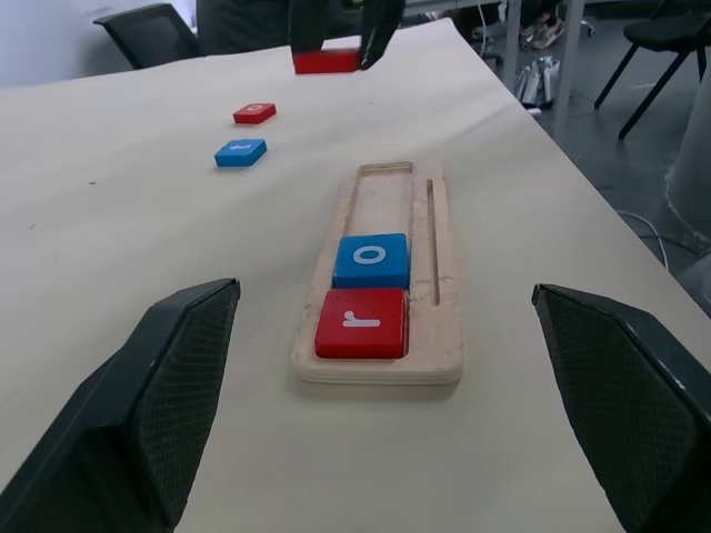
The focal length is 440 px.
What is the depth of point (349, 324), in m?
0.15
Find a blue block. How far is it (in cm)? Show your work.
Position in the image: (369, 260)
Edge pixels: (336, 259), (408, 261)
Apparent size = sqrt((408 - 336)**2 + (261 - 259)**2) = 72 px
Physical size ~ 3.0 cm
Distance = focal length * physical size / apparent size = 440 * 3.0 / 72 = 18.3 cm
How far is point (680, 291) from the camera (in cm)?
16.6
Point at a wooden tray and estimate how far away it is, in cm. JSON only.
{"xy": [391, 197], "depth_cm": 24.0}
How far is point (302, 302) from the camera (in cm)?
19.0
